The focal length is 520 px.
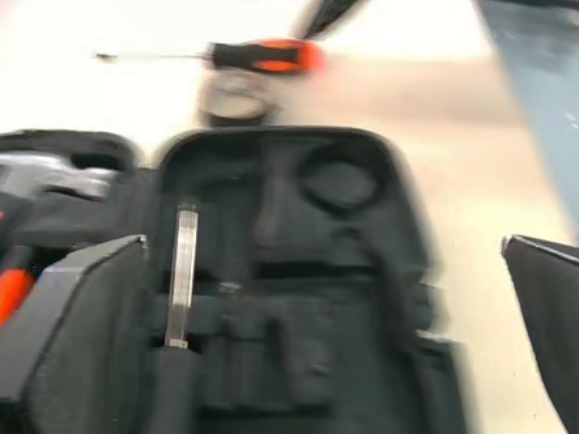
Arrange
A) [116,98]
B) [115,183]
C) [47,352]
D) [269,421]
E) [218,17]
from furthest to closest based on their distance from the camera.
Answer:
[218,17] > [116,98] > [115,183] > [269,421] > [47,352]

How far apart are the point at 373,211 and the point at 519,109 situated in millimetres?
168

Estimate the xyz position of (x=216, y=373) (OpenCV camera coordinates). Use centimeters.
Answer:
(-3.2, 6.8, 22.2)

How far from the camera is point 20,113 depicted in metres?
0.370

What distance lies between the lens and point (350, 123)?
358 millimetres

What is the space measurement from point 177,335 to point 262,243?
6.2 centimetres

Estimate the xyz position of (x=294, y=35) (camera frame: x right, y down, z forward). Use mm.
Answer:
(4, -149, 429)

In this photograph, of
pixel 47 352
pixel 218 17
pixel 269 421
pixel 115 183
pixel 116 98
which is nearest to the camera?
pixel 47 352

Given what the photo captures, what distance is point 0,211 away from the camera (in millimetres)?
272

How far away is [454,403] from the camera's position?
0.206 meters

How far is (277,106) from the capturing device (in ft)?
1.212

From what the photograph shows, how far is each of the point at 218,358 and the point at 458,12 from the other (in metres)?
0.380

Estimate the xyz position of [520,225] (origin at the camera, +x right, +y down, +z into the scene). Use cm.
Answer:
(13.5, 0.5, 30.2)

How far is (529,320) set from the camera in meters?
0.095

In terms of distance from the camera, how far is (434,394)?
209 mm

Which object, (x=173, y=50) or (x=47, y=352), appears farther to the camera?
(x=173, y=50)

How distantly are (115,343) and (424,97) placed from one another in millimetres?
337

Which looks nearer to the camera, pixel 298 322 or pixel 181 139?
pixel 298 322

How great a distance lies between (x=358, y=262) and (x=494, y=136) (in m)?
0.156

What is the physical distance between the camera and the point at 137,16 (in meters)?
0.453

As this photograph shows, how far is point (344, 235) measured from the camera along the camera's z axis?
0.273m

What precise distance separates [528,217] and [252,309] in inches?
6.96
